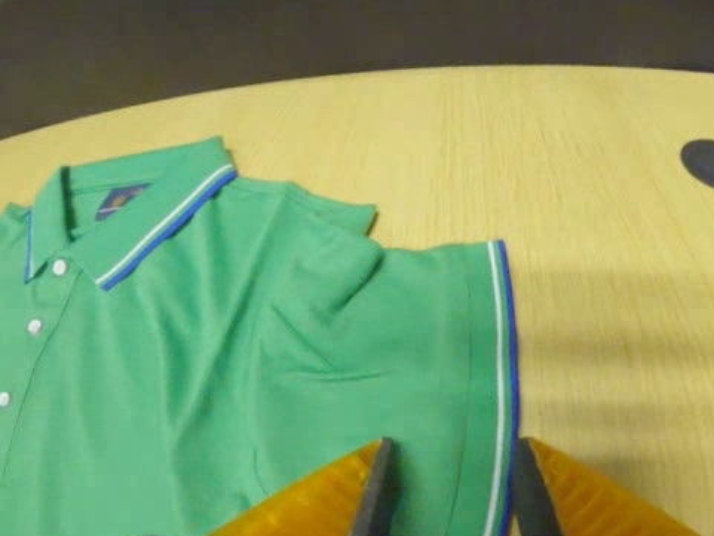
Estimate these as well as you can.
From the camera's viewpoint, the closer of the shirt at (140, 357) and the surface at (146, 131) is the shirt at (140, 357).
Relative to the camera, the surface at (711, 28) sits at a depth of 233 millimeters.
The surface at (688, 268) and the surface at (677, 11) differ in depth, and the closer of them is the surface at (688, 268).
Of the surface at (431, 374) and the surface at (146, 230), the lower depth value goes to the surface at (431, 374).
